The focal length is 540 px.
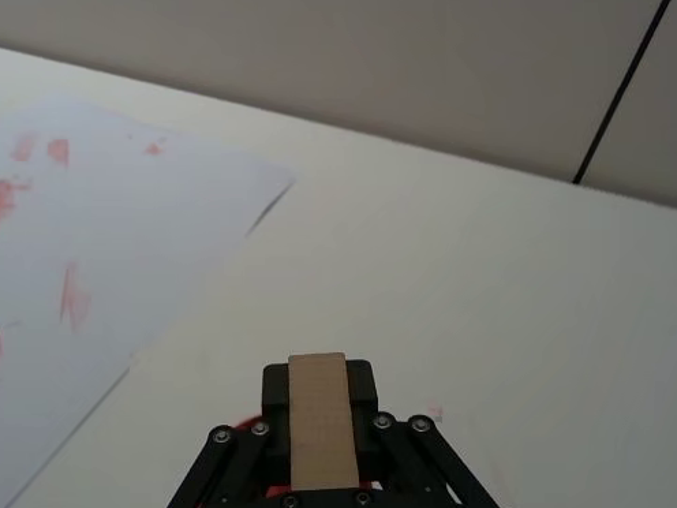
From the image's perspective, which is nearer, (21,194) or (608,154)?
(21,194)

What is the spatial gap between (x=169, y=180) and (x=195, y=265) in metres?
0.07

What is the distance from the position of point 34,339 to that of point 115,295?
41 millimetres

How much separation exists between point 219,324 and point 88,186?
133 mm

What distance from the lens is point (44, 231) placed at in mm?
283

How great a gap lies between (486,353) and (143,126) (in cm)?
26.8

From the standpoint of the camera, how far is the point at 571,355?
26.6 cm

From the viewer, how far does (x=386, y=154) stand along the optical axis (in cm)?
36.6

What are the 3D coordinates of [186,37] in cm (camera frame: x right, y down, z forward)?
(-11.2, -16.0, 38.5)

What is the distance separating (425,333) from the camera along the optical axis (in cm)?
26.6

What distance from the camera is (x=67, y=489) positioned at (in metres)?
0.19

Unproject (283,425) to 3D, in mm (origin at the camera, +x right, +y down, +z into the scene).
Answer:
(-15, 47, 146)

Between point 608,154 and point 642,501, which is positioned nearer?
point 642,501

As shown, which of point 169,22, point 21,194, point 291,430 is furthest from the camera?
point 169,22

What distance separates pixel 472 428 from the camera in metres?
0.23

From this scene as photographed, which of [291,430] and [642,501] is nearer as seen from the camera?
[291,430]

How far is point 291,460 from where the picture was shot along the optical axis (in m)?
0.14

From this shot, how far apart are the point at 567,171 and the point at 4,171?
0.36 meters

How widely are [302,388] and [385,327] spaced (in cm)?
11.8

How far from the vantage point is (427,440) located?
0.464 ft

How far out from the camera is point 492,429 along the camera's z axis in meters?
0.23

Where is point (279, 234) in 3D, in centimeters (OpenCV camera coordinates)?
(-3.4, -1.1, 30.3)

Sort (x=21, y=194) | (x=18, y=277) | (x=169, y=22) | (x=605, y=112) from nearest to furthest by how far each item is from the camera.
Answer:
(x=18, y=277), (x=21, y=194), (x=605, y=112), (x=169, y=22)
